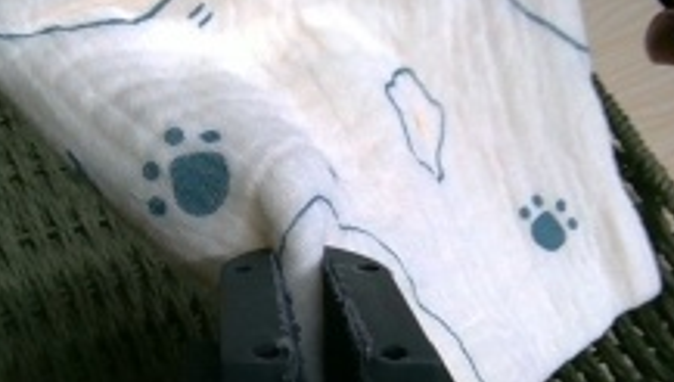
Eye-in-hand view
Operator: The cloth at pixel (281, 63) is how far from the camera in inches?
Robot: roughly 5.9 inches
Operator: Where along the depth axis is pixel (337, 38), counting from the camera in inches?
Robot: roughly 6.4 inches
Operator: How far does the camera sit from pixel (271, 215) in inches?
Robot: roughly 4.4 inches
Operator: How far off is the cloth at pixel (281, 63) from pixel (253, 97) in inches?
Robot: roughly 1.0 inches
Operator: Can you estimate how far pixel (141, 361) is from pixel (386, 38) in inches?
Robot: roughly 5.3 inches
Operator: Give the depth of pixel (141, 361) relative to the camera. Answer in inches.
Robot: roughly 8.9 inches
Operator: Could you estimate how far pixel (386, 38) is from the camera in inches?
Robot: roughly 6.8 inches
